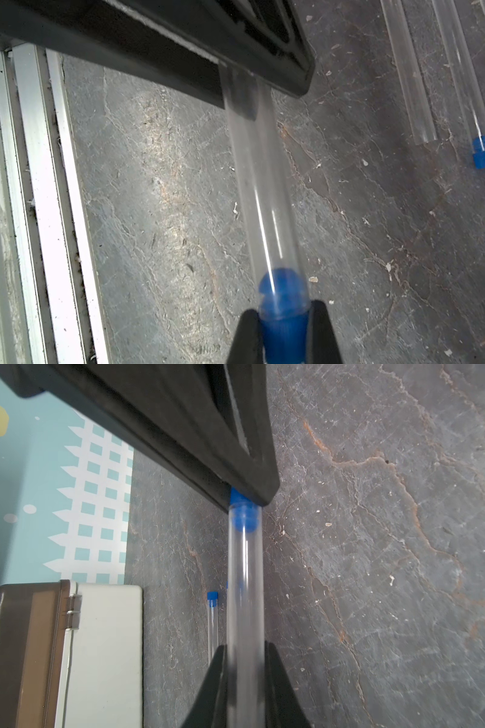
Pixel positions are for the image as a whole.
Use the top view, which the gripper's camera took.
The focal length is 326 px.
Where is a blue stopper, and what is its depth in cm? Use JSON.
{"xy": [284, 339], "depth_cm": 8.2}
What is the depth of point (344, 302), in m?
0.23
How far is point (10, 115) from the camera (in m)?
0.28
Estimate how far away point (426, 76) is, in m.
0.25
